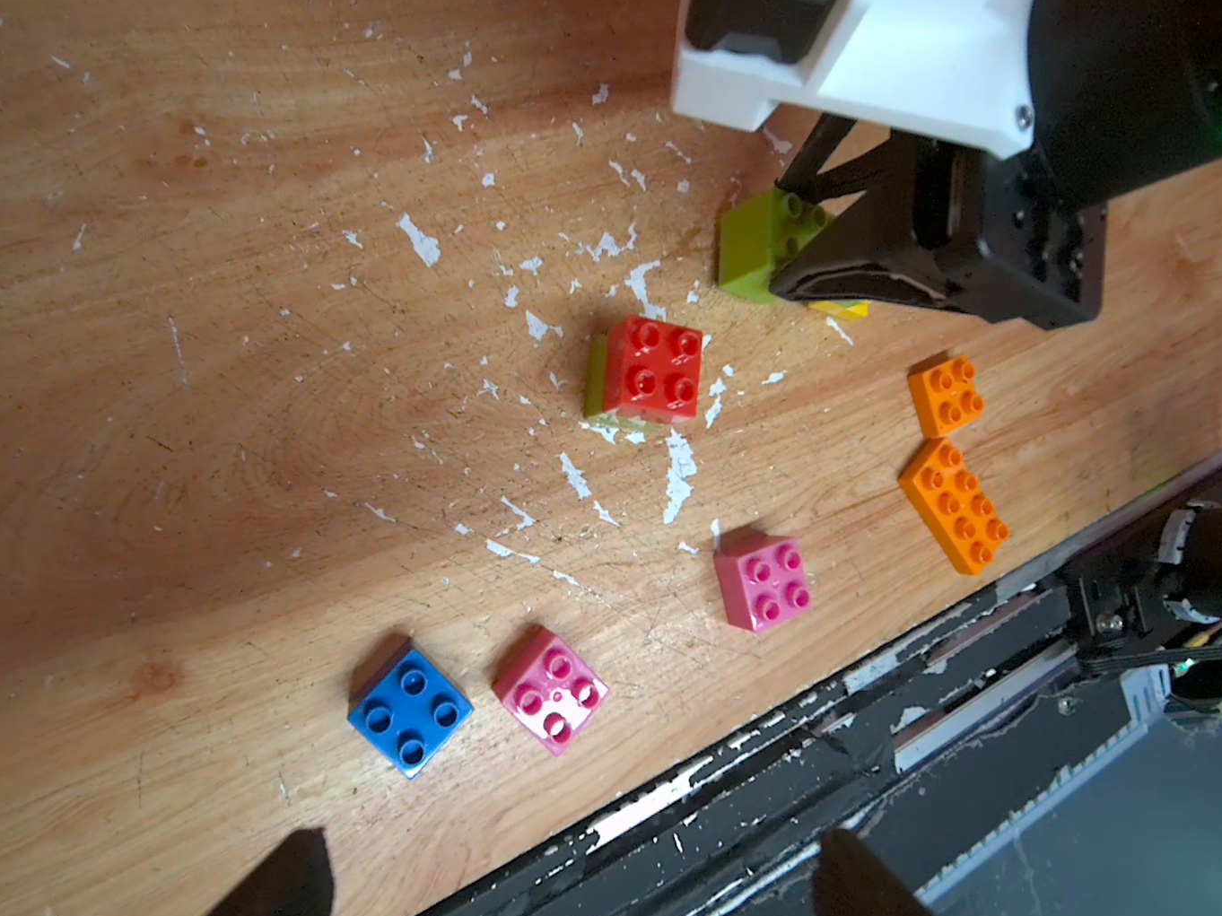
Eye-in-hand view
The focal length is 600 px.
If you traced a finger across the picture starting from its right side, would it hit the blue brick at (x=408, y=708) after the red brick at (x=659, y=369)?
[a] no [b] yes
b
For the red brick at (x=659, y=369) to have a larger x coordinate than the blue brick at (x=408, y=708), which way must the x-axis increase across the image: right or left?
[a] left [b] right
b
